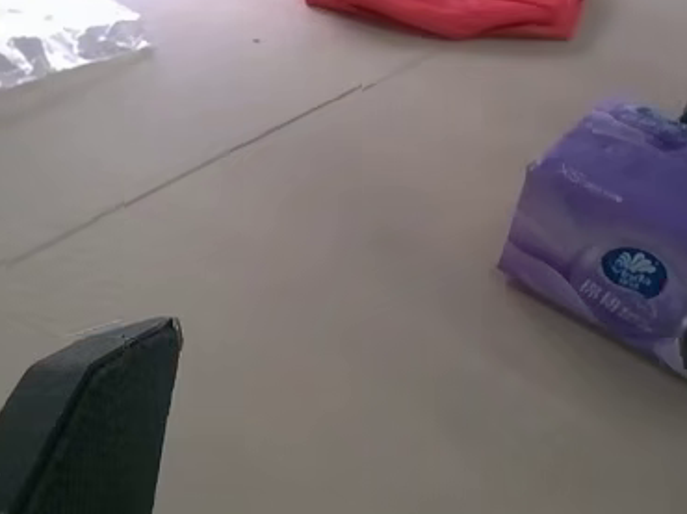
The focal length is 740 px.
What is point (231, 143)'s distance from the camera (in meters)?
0.397

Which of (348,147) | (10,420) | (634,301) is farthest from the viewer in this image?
(348,147)

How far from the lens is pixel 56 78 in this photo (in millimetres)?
438

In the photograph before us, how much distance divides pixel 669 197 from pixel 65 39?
1.194ft

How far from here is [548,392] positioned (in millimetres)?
273

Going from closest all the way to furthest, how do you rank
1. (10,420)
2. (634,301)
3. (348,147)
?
(10,420), (634,301), (348,147)

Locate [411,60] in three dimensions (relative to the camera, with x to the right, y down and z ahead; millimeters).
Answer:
(44, -127, 485)

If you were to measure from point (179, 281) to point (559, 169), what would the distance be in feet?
0.532

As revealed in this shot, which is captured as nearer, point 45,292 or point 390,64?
point 45,292

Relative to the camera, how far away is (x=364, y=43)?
50.0 cm

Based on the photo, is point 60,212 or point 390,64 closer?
point 60,212

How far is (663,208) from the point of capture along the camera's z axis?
0.901ft

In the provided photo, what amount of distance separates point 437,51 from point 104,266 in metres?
0.282

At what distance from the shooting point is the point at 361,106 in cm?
43.4

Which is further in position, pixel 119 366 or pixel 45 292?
pixel 45 292

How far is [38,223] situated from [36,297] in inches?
1.98

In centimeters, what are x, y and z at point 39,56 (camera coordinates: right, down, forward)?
(-18.0, -11.9, 44.6)

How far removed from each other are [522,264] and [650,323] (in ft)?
0.187

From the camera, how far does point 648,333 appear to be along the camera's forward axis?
0.911 feet

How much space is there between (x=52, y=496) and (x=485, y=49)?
0.486 meters

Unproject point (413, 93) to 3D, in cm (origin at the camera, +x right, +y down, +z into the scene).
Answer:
(4.2, -9.8, 44.9)

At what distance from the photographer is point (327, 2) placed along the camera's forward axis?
531 millimetres

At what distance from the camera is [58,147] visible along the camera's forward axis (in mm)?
386
